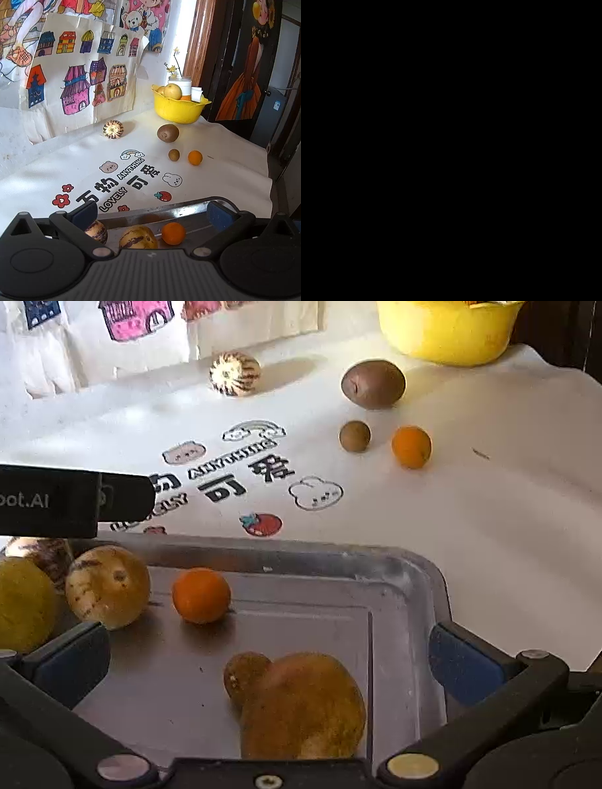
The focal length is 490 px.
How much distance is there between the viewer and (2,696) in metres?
0.07

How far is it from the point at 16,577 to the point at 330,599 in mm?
185

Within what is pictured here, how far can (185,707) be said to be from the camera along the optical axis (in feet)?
0.81

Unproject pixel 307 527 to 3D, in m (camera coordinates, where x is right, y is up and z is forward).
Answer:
(0.005, 0.013, 0.356)

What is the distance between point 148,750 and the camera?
224mm

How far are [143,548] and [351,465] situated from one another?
18.8 centimetres

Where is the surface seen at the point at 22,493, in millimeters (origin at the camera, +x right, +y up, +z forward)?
(-84, 14, 132)

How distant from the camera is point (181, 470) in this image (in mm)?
414

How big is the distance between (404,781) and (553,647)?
0.25 m

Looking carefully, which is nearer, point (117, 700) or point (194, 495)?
point (117, 700)

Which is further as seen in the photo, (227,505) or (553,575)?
(227,505)

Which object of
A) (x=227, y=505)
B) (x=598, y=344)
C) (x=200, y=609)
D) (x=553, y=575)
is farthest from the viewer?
(x=598, y=344)

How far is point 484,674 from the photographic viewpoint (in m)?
0.10

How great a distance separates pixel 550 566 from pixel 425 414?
0.734 feet

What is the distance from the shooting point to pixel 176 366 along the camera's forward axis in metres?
0.52

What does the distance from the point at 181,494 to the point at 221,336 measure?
0.783ft

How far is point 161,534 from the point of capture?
0.33 meters

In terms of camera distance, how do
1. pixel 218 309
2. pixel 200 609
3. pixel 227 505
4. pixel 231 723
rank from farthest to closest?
1. pixel 218 309
2. pixel 227 505
3. pixel 200 609
4. pixel 231 723

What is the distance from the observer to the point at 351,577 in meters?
0.32

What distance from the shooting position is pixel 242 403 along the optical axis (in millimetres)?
506

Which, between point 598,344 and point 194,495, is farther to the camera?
point 598,344

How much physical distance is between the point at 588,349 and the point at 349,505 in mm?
677

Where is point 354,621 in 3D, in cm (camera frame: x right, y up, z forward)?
(3.2, -4.5, 29.0)
